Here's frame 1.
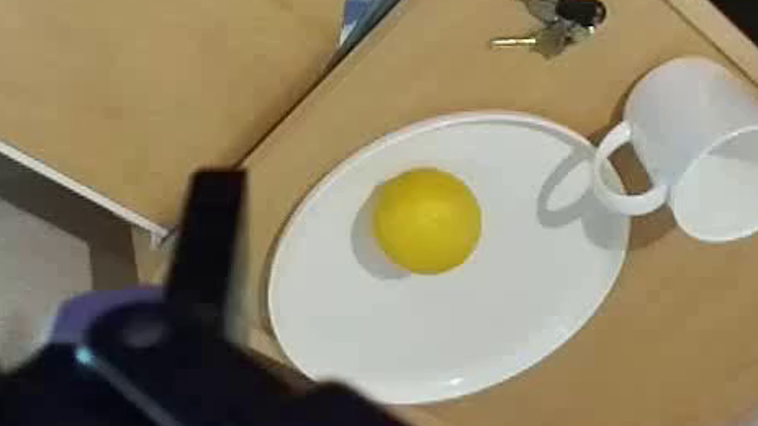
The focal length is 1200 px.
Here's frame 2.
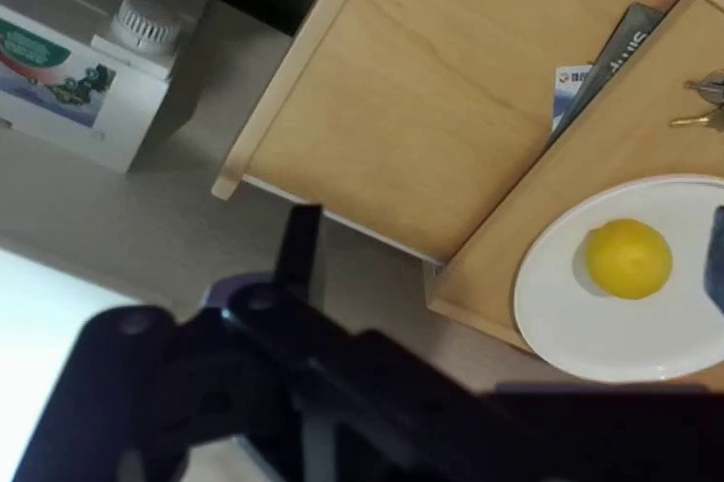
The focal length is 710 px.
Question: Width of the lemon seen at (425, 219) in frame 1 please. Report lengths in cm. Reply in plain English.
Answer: The estimated width of the lemon seen at (425, 219) in frame 1 is 7.4 centimeters.

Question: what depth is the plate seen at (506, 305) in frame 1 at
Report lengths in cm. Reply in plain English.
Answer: In camera coordinates, the plate seen at (506, 305) in frame 1 has a depth of 88.2 centimeters.

